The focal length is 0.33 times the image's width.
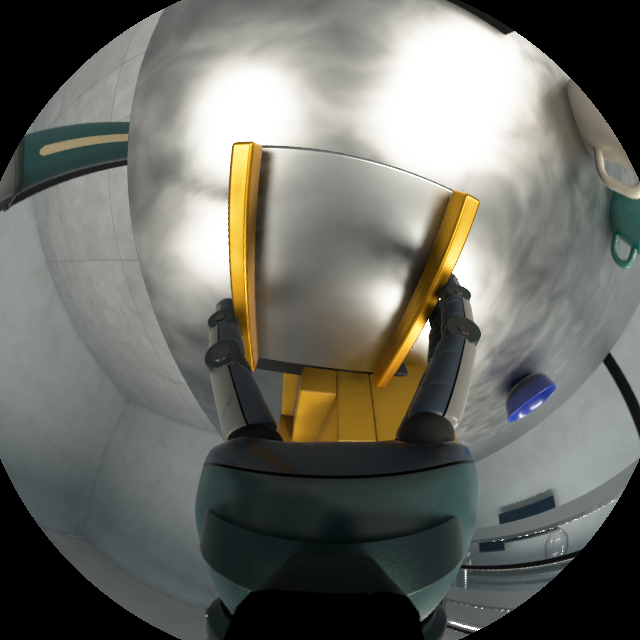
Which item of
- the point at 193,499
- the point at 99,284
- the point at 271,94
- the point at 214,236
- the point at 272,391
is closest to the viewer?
the point at 271,94

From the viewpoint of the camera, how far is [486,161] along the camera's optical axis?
0.08m

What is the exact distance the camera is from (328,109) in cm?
7.3

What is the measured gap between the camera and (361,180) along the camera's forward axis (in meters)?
0.08

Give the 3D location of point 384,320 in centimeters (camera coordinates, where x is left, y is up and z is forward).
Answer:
(-4.0, 0.0, 12.7)

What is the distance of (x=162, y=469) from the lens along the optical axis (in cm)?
213.1

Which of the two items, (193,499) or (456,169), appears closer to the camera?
(456,169)

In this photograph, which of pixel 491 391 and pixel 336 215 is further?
pixel 491 391

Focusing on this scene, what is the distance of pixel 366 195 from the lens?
0.08 metres

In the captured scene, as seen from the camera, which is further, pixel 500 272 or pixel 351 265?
pixel 500 272

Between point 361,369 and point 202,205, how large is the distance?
16.5 cm

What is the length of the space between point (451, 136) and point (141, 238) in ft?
0.76

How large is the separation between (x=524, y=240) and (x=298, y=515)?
213 mm

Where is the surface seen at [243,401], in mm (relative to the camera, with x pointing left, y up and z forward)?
(25, -27, 62)

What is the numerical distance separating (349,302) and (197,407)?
3.00 m

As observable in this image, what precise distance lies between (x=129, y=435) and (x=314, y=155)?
185.14 inches

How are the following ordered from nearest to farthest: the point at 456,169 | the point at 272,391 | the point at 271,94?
the point at 271,94, the point at 456,169, the point at 272,391

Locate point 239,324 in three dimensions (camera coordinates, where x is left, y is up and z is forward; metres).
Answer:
(0.046, -0.003, 0.115)

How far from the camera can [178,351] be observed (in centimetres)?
20.2

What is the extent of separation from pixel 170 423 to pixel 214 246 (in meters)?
4.23

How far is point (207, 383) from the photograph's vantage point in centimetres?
23.9

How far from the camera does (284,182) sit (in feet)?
0.26

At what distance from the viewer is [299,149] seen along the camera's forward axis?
70 mm
